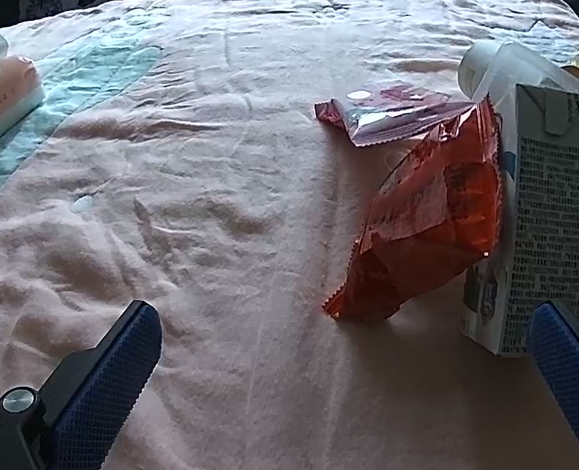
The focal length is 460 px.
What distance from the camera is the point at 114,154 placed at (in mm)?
345

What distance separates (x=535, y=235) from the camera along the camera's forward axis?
5.99 inches

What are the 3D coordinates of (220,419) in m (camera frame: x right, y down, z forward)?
(-0.033, 0.085, 0.199)

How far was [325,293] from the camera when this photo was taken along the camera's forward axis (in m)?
0.24

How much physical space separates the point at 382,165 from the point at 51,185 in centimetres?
25.6

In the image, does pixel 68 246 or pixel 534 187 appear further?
pixel 68 246

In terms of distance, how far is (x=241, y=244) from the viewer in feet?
0.88

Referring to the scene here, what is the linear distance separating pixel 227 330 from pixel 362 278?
2.89 inches

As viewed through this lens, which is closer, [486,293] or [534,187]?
[534,187]

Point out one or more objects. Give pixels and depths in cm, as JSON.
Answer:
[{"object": "pink blanket", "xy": [194, 190], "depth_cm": 30.4}, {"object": "orange snack bag", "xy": [433, 212], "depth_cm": 18.6}]

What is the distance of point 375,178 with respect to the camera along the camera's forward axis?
29.5cm

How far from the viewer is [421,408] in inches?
7.55

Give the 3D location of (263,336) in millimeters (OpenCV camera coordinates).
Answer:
(-14, 51, 226)

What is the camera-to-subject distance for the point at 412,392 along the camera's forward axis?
7.78 inches

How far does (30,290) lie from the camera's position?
256 millimetres

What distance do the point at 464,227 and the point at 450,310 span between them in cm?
7.1

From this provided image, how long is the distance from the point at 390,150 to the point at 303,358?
16.6cm

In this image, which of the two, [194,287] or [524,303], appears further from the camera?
[194,287]
